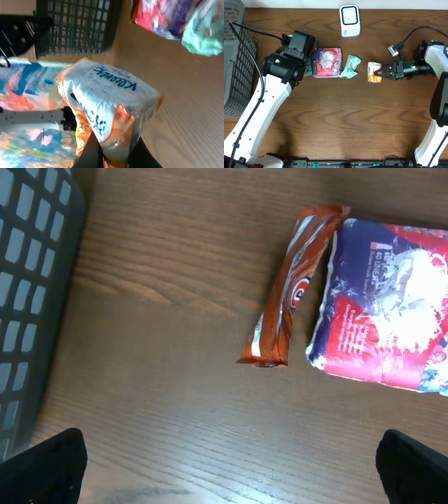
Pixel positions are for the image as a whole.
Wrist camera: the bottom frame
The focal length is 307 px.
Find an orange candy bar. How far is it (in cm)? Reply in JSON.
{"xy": [294, 285], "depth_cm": 28.9}
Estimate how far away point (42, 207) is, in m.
0.269
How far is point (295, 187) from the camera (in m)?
0.324
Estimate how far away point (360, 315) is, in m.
0.245
